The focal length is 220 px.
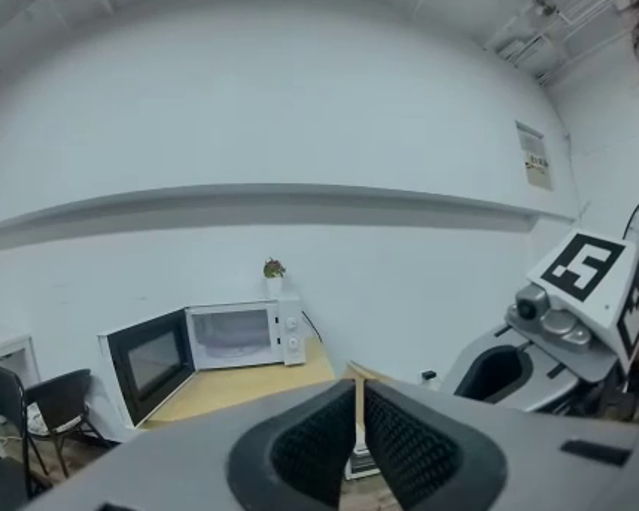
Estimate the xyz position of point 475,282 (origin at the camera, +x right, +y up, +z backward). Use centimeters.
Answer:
(105.9, -18.1, -129.8)

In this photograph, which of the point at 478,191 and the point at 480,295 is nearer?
the point at 478,191

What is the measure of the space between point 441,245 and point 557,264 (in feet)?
4.272

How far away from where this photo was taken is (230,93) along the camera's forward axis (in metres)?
1.031

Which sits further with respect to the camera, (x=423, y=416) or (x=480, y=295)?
(x=480, y=295)

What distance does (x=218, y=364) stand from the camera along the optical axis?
78.6cm

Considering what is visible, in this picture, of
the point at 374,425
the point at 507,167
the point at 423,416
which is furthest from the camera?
the point at 507,167

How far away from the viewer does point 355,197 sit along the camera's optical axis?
1230 mm

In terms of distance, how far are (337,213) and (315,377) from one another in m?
0.823

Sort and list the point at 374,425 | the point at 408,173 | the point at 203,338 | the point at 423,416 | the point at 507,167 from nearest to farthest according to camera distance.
the point at 423,416 → the point at 374,425 → the point at 203,338 → the point at 408,173 → the point at 507,167

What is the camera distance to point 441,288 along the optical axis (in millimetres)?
1262

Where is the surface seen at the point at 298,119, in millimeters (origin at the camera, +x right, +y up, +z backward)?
(-121, 689, -1062)

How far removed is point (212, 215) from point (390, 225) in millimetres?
975

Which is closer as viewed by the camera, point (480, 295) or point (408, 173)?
point (408, 173)

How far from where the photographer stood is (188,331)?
756 millimetres

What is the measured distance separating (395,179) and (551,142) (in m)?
1.940

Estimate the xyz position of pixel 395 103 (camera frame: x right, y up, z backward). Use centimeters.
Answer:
(42.1, 91.0, -114.1)

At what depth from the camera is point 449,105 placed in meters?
1.193

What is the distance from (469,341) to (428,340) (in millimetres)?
365

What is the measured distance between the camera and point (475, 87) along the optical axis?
4.096 ft

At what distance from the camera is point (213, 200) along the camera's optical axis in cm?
114.2

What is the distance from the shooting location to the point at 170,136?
3.217 feet

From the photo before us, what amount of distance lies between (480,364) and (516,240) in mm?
1883
